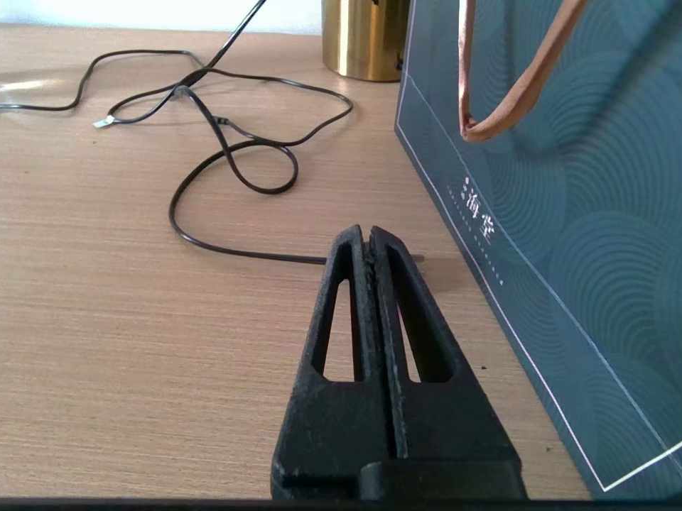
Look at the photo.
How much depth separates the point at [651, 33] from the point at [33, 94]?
32.5 centimeters
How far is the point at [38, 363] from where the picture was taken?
25.7 centimeters
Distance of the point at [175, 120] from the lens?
44.2 centimeters
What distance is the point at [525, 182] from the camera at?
23.9 centimeters
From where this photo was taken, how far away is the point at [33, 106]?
45.7 centimeters
